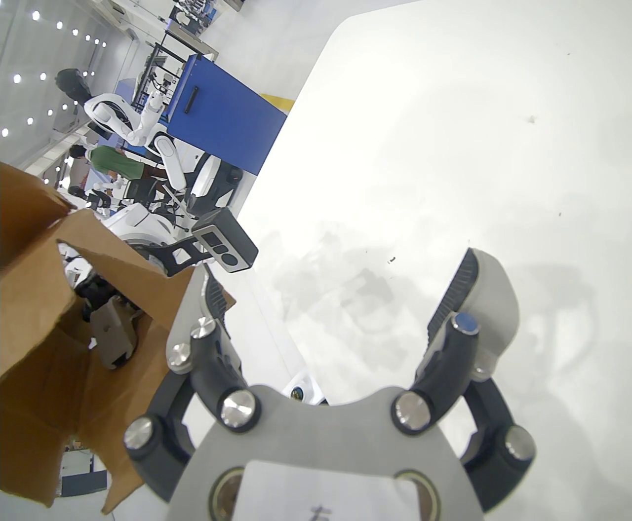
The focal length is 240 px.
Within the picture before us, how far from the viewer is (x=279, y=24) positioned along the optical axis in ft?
9.336

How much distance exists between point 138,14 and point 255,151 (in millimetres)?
5695

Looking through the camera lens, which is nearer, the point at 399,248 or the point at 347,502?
the point at 347,502

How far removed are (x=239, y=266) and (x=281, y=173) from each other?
1.147 feet

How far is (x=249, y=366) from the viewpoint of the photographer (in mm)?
1620

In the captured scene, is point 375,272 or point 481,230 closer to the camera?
point 481,230

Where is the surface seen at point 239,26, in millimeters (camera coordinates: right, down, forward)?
(-1604, -4244, 4198)

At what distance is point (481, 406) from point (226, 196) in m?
2.855

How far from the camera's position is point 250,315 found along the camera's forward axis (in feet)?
5.733

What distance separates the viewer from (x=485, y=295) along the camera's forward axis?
8.1 centimetres

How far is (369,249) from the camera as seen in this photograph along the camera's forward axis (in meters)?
0.337

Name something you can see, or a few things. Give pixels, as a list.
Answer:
- carton [44,346]

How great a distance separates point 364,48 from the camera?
453 mm

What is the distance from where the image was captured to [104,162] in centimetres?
293.9

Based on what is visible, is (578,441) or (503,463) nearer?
(503,463)

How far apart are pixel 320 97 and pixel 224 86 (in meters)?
0.999

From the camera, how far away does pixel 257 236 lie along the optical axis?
1.821ft

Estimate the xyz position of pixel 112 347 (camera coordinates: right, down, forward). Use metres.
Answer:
(-0.137, 0.062, 0.144)
